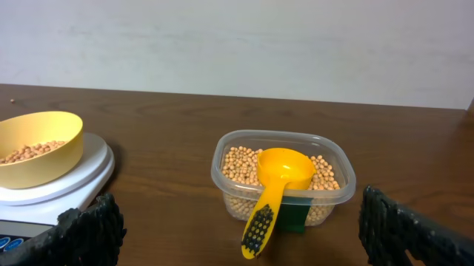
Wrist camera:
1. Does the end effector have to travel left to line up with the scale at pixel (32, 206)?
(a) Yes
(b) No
(a) Yes
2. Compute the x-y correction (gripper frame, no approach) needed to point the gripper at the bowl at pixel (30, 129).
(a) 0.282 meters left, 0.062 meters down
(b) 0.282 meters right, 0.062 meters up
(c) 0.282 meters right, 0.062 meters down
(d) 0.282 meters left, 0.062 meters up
(a) 0.282 meters left, 0.062 meters down
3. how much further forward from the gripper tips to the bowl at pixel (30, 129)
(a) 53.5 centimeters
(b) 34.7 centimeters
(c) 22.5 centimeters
(c) 22.5 centimeters
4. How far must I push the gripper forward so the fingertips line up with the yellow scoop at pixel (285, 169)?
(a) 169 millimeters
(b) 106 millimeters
(a) 169 millimeters
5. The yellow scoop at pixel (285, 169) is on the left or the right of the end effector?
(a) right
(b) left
(a) right
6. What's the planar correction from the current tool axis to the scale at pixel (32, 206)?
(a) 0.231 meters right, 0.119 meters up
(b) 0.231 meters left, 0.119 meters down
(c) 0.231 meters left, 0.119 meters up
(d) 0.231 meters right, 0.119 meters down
(b) 0.231 meters left, 0.119 meters down
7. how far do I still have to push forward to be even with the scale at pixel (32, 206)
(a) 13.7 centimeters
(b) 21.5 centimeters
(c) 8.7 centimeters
(a) 13.7 centimeters
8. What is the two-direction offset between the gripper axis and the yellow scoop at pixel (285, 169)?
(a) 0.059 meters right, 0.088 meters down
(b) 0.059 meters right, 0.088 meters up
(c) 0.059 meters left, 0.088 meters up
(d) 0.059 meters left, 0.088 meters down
(a) 0.059 meters right, 0.088 meters down
